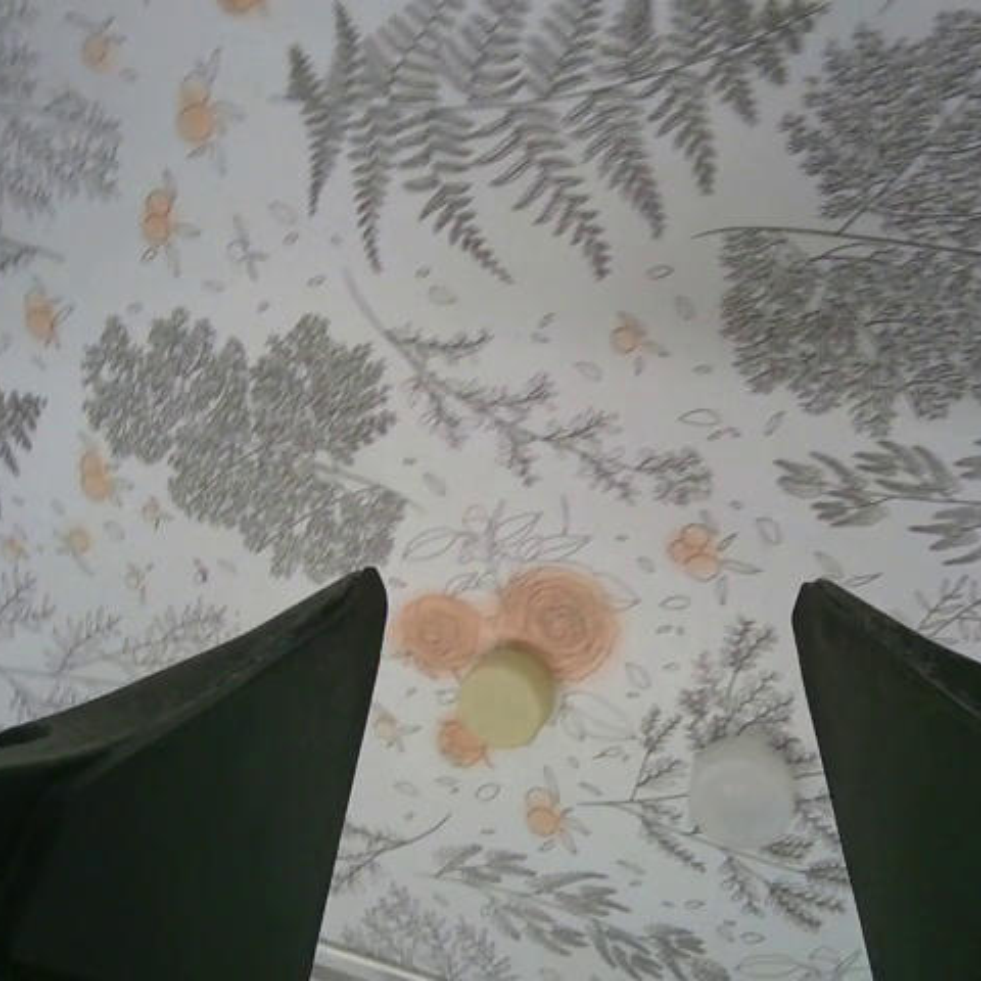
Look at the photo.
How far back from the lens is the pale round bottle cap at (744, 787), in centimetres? 24.1
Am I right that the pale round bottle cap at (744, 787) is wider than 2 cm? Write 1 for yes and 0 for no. 1
